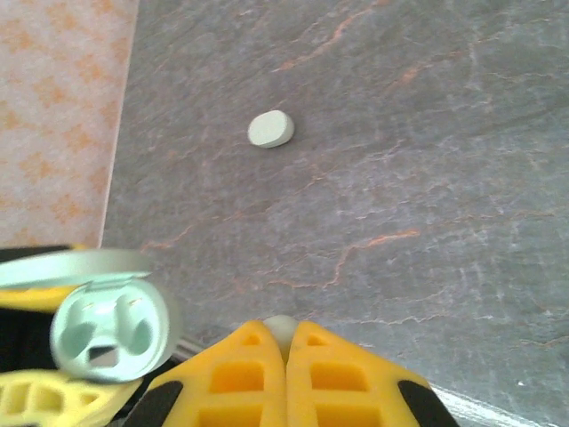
closest between the surface at [240, 261] and the surface at [166, 49] - the surface at [240, 261]
the surface at [531, 249] observed depth - 295 mm
proximity winner the surface at [439, 217] vs the surface at [209, 401] - the surface at [209, 401]
the surface at [247, 237] camera depth - 465 mm
the surface at [75, 387] z distance from camera - 137 mm
spatial distance the surface at [75, 387] to the surface at [439, 217] - 314 mm
